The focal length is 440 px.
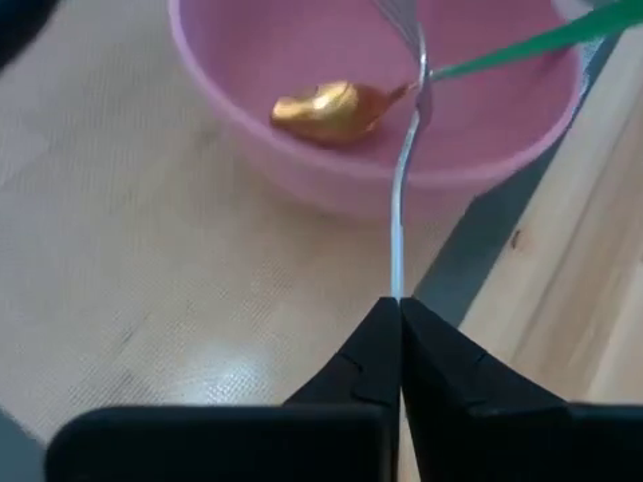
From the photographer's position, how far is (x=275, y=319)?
18.7 centimetres

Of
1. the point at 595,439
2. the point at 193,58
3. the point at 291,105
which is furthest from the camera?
the point at 291,105

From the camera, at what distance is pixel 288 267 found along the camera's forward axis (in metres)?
0.20

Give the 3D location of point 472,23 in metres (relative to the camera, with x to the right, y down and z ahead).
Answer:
(0.069, -0.100, 0.194)

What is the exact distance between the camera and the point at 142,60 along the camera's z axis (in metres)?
0.24

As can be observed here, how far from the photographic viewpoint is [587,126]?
0.24 meters

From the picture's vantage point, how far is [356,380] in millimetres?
64

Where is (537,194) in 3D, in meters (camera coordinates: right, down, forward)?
(0.113, -0.024, 0.217)

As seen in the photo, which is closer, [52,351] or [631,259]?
[52,351]

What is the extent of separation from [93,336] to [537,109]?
0.20 meters

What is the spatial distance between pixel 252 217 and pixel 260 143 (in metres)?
0.07

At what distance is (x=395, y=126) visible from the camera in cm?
21.2

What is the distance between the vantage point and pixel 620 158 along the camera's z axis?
22.8 centimetres

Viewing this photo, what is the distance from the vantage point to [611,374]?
18.1cm

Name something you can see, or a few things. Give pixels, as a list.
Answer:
- silver fork (397, 201)

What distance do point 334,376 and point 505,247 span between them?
165mm

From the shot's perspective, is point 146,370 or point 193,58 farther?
point 146,370

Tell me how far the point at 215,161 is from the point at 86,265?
73 millimetres
